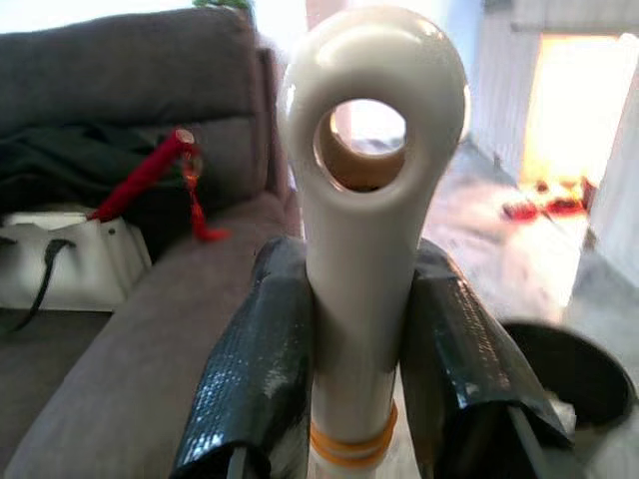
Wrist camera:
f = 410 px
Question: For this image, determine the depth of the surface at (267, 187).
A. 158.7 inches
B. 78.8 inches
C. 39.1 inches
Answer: C

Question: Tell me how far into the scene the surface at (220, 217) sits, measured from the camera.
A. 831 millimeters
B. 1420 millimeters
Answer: A

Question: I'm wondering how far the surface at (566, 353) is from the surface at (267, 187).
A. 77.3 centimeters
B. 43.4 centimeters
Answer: A

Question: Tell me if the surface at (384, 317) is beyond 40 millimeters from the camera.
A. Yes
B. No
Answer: A

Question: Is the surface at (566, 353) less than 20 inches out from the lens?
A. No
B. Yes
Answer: A

